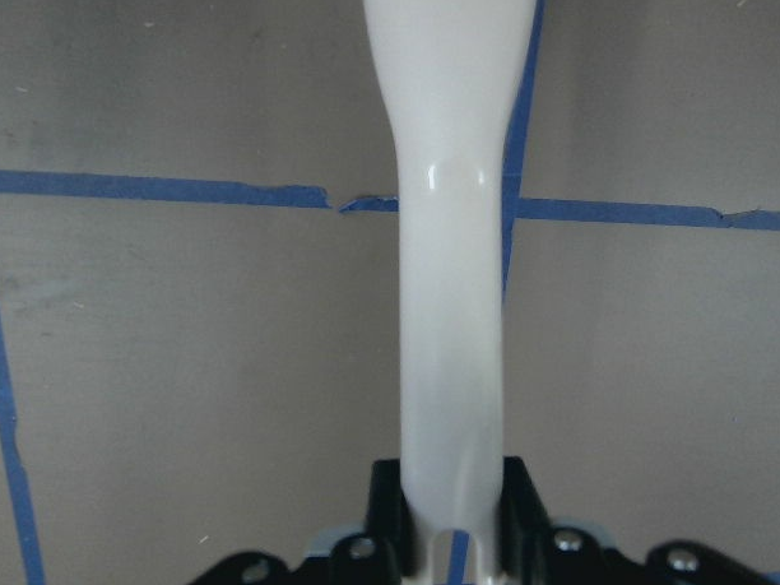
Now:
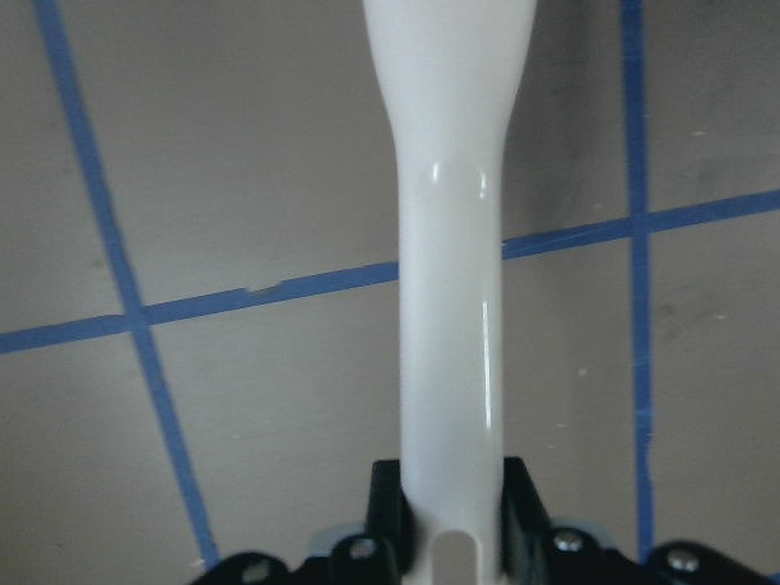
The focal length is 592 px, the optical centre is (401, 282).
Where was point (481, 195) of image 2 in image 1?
moved
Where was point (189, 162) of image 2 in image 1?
out of view
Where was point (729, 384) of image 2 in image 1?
[99, 381]
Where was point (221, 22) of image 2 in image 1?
out of view
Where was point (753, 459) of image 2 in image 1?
[138, 467]
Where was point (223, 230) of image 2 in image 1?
out of view
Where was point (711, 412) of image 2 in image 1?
[81, 407]
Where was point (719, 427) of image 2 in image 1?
[93, 426]
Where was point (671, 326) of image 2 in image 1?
[20, 304]
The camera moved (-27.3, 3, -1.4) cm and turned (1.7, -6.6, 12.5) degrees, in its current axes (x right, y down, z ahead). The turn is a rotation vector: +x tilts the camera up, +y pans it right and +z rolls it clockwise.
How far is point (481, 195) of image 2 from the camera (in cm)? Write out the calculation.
In image 1: it moved, so can't triangulate
Depth by eye ≈ 12.9 cm
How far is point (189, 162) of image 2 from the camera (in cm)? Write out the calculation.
In image 1: out of view, so can't triangulate
Depth by eye ≈ 26.2 cm
